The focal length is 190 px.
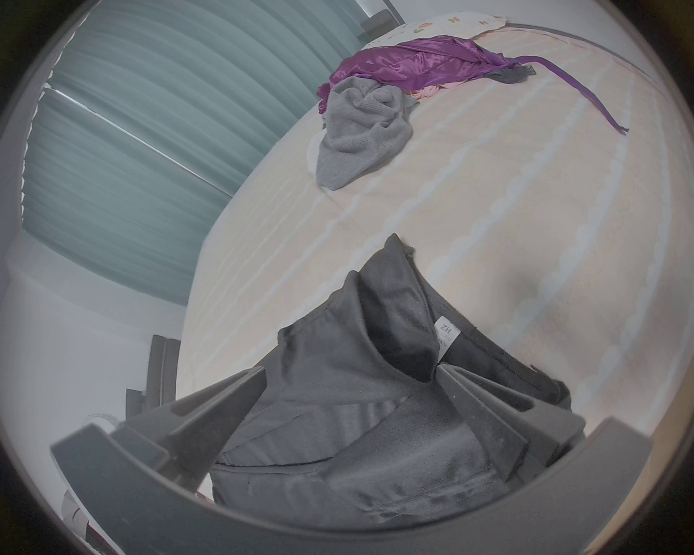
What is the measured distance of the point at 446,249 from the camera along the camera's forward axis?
157mm

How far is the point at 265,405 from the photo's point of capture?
19.9cm

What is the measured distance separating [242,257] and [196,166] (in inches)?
50.16

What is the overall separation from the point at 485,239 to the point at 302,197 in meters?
0.335

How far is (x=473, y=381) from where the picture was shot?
0.067 m

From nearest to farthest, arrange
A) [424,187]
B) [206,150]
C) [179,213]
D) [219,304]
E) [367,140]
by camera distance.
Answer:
[424,187], [367,140], [219,304], [206,150], [179,213]

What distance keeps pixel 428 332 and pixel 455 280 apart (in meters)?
0.051

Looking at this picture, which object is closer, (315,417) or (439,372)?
(439,372)

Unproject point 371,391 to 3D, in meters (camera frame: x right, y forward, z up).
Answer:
(0.020, 0.134, -0.090)

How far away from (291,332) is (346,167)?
0.247 metres

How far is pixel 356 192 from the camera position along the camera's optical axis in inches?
10.24

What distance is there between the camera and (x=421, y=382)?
0.115 meters

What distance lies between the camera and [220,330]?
15.59 inches

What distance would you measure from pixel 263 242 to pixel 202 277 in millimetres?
632

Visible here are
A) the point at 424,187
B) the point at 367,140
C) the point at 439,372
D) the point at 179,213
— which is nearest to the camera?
the point at 439,372

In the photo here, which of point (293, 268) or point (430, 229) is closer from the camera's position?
point (430, 229)

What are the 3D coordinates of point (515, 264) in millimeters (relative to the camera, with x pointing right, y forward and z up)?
(133, 116, 11)

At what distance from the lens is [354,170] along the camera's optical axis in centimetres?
25.5

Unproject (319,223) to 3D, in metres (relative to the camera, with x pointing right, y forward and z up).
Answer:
(-0.043, 0.287, 0.086)

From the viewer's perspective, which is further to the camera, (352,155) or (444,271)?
(352,155)

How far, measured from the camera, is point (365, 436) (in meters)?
0.119

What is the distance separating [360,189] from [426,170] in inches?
3.84

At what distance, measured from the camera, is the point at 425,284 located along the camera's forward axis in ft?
0.502
